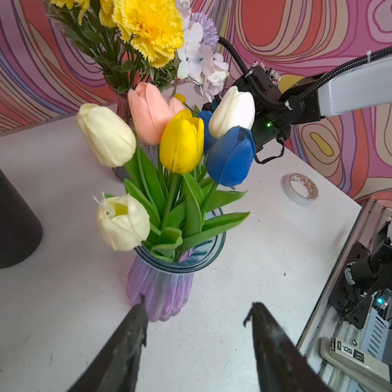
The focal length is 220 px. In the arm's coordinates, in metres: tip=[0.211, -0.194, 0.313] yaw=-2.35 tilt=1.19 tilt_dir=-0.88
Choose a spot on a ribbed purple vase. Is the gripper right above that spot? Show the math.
Ribbed purple vase: pixel (160, 288)
Going straight down, the gripper lands at: (146, 370)
Error right in the image ≈ -0.002 m
Error up in the image ≈ 0.070 m
Image right, in the arm's axes = (cos(yaw), sin(yaw)) = (cos(-2.35), sin(-2.35)) = (-0.703, -0.711)
Image up, in the arm's axes = (-sin(yaw), cos(yaw)) = (0.711, -0.703)
Move = error right × image right + error up × image up = -0.002 × (-0.703, -0.711) + 0.070 × (0.711, -0.703) = (0.051, -0.048) m
Target = tip + move = (0.211, -0.194) + (0.051, -0.048) = (0.262, -0.242) m
Length of the move = √(0.051² + (-0.048)²) = 0.070 m
Lined up (within 0.02 m)? 0.070 ≥ 0.02, so no
